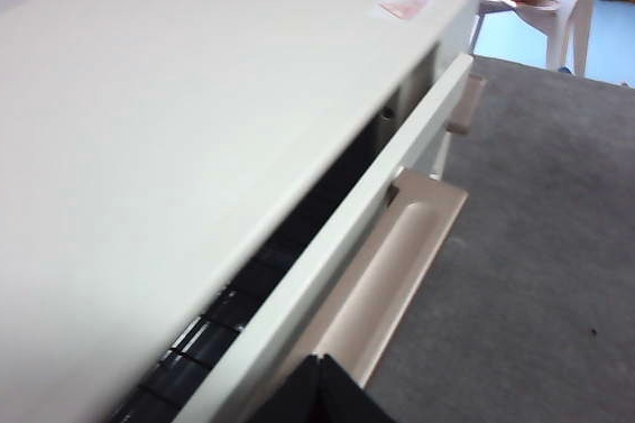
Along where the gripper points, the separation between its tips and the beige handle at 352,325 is 2.5 cm.
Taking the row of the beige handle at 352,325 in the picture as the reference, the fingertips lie below it.
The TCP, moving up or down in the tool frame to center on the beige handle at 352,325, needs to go 0.5 cm up.
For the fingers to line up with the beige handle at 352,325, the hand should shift 0.9 cm right.
